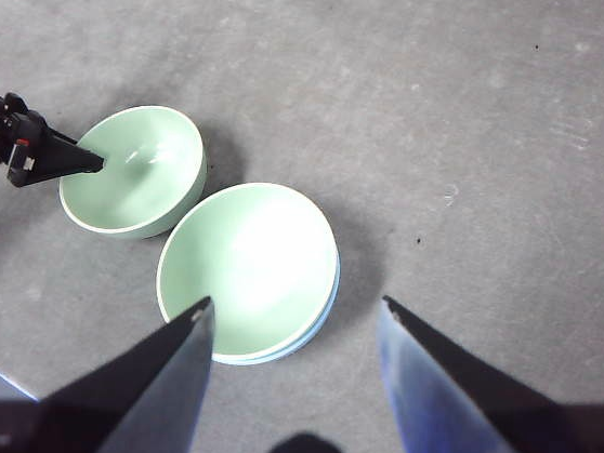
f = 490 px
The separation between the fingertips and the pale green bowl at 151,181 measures 39.1 cm.
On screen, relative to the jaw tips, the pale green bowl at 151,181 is higher.
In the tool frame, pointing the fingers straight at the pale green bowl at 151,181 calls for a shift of 14.6 cm to the left and 7.4 cm down.
